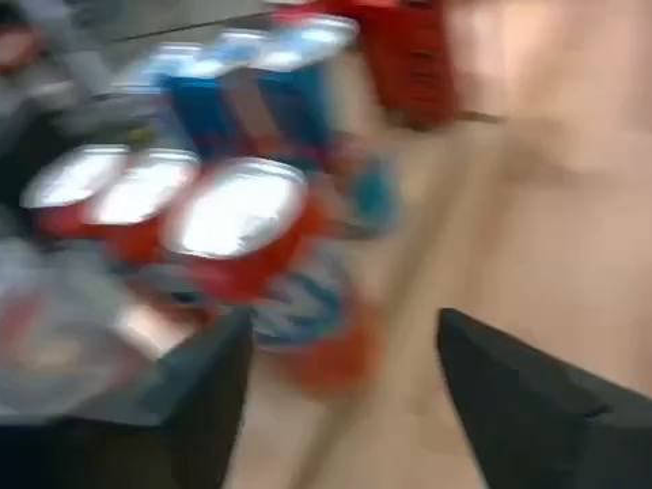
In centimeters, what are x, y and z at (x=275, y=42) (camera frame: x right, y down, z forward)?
(-2.9, -11.4, 24.8)

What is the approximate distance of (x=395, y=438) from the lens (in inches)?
10.31

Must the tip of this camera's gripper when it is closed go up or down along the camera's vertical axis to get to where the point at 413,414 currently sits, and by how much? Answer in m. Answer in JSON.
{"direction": "down", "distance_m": 0.083}

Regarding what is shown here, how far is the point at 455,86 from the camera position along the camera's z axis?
33.0cm

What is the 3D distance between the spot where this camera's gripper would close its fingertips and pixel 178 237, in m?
0.100

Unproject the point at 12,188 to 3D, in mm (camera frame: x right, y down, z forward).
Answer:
(-1426, -257, 1923)

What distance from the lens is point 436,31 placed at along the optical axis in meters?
0.298

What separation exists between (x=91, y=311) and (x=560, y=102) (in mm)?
412

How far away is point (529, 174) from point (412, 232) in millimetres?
128

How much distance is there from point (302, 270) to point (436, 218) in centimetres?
21.8

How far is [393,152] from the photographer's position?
36.6 centimetres

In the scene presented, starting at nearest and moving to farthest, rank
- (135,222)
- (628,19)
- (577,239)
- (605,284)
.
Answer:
(135,222) → (605,284) → (577,239) → (628,19)

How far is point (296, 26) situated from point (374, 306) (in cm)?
17.2

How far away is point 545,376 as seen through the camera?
0.071 m

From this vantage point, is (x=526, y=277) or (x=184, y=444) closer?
(x=184, y=444)

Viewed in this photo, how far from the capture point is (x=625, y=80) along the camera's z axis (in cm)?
39.3

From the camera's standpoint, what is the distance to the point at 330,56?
0.726 feet

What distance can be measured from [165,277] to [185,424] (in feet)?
0.555

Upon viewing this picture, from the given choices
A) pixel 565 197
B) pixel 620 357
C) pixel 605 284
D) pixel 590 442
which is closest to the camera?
pixel 590 442

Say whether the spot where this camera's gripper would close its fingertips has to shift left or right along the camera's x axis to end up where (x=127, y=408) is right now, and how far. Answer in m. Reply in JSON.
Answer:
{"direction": "left", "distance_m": 0.032}

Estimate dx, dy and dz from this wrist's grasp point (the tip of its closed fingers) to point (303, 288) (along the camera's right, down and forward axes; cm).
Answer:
(-1.4, -0.2, 6.6)

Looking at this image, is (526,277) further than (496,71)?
No

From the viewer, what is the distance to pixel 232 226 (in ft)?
0.566

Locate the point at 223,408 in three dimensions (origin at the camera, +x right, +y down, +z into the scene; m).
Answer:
(-0.019, 0.030, 0.079)

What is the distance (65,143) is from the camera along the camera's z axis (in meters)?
2.253

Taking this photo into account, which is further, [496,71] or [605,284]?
[496,71]

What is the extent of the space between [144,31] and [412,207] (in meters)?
4.281
